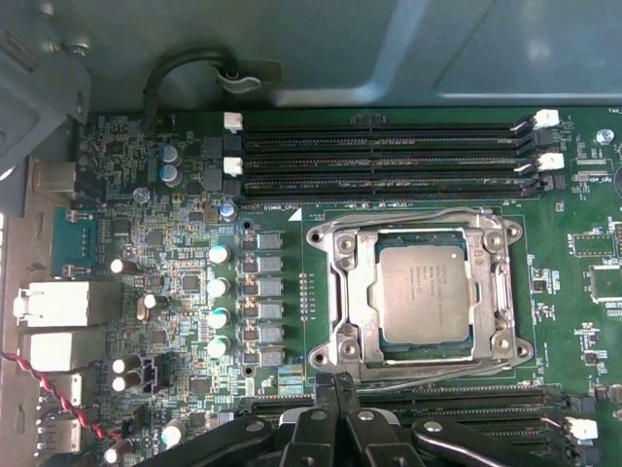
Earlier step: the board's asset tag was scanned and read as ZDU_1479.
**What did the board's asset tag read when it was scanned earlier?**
The asset tag read ZDU_1479.

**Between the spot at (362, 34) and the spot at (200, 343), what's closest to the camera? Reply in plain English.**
Of the spot at (362, 34) and the spot at (200, 343), the shallower in depth is the spot at (362, 34).

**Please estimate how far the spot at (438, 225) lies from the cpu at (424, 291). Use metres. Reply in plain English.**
Taking depth into account, the spot at (438, 225) and the cpu at (424, 291) are 0.033 m apart.

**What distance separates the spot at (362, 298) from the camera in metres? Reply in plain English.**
As far as I can tell, the spot at (362, 298) is 0.171 m from the camera.

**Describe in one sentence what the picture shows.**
A black gripper reaches in from the bottom edge over a green computer motherboard inside a metal case, with a processor seated in its socket and long black slots above and below it.

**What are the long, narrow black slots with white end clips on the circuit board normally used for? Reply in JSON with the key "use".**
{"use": "holding memory (RAM) modules"}

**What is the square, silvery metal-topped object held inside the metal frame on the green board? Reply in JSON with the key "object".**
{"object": "CPU"}

